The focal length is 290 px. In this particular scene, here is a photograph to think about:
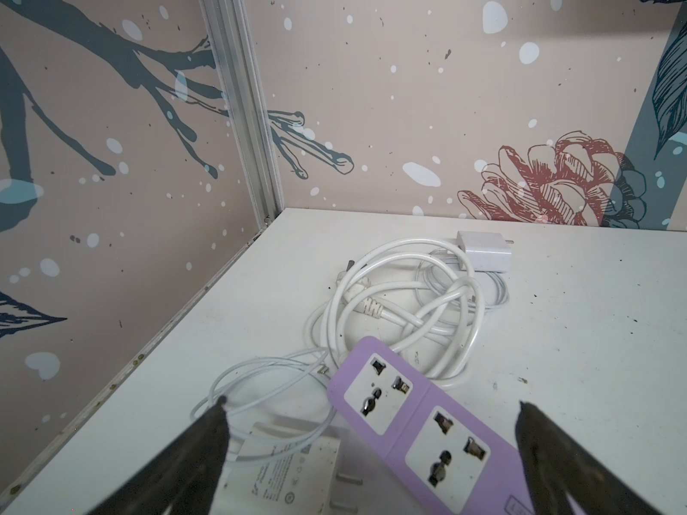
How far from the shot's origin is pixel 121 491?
69mm

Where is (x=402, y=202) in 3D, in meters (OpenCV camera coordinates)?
(0.103, -0.089, 0.491)

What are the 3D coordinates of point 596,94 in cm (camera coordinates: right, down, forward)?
(33.4, -20.1, 34.7)

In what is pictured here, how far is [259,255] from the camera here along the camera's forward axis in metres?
0.399

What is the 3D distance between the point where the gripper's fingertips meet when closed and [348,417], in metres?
0.099

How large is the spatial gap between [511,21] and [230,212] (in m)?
0.461

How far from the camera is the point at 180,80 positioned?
36.8 centimetres

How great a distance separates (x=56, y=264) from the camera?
0.272 m

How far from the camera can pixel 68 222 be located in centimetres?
27.7

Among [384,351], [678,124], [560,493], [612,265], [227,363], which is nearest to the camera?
[560,493]

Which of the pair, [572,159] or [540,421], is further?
[572,159]

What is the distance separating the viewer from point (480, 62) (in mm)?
366

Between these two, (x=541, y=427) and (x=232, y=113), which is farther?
(x=232, y=113)

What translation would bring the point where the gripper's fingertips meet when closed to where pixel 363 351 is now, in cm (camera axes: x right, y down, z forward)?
(0.6, 1.3, 10.6)

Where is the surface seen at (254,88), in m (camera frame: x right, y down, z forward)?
(-0.133, -0.240, 0.449)

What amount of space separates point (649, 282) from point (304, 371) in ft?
1.224

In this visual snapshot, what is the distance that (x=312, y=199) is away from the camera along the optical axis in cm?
53.4

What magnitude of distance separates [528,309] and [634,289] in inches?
4.95

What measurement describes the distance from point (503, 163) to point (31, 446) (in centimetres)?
59.3

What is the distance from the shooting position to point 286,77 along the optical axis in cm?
44.2

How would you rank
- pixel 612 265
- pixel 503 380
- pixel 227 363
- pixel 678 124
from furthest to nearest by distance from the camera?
1. pixel 678 124
2. pixel 612 265
3. pixel 227 363
4. pixel 503 380

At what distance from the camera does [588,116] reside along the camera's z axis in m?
0.361

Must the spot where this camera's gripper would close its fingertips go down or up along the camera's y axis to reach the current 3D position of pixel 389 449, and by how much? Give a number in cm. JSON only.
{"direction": "down", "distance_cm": 5.3}

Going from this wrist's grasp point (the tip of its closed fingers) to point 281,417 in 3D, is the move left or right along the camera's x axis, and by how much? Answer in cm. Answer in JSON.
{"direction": "left", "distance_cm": 5.3}

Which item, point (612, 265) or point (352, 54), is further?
point (352, 54)

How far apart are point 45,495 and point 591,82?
0.634 m

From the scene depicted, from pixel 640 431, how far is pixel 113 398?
39.1 centimetres
